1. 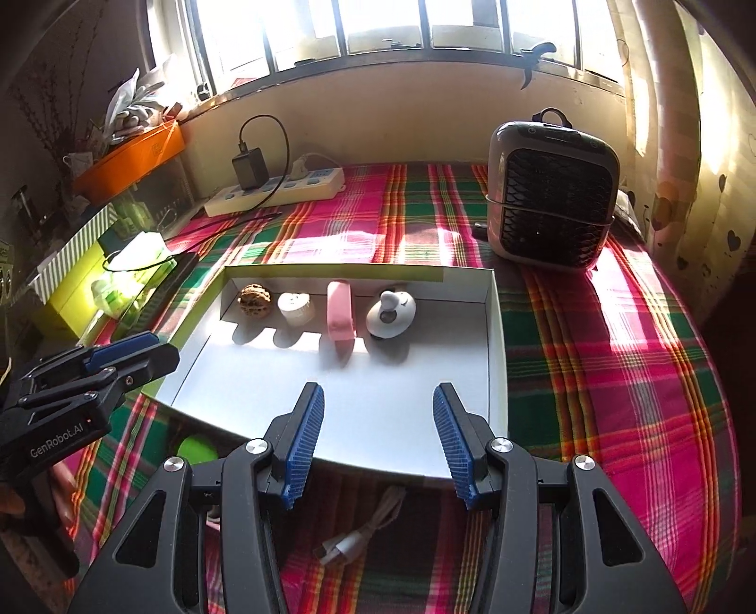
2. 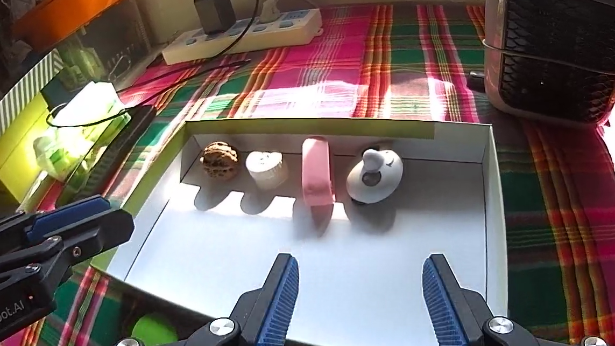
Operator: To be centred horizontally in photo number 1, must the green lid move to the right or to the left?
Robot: Right
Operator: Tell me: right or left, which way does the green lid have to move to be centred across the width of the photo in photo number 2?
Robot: Right
